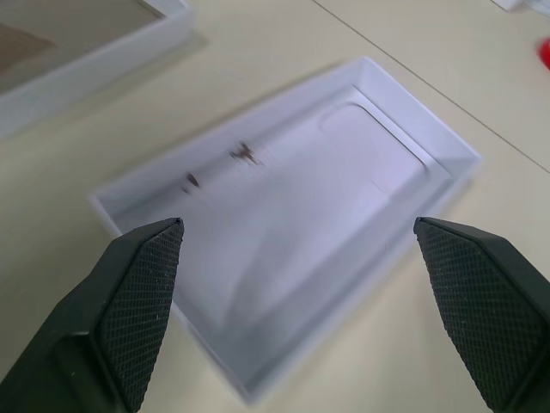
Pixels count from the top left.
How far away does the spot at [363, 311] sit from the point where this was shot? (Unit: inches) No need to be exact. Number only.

7

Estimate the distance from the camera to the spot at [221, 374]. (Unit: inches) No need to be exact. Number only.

5

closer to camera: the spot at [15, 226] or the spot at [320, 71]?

spot at [15, 226]

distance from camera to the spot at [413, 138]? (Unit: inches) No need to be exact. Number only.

9

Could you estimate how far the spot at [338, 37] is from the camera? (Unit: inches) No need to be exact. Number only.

11

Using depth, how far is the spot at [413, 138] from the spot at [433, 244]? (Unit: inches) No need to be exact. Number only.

6

